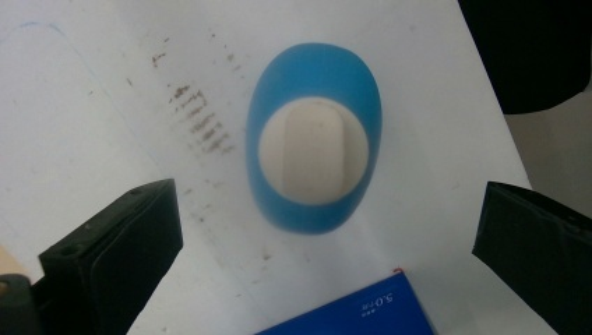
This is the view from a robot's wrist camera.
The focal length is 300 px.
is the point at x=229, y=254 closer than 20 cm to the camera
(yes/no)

no

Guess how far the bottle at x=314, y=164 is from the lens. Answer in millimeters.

90 mm

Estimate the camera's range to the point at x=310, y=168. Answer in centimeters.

9.0 cm

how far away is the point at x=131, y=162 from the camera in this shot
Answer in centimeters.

29.3 cm

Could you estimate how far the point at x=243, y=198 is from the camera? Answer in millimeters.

297 mm

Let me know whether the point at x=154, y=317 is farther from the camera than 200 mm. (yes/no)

yes

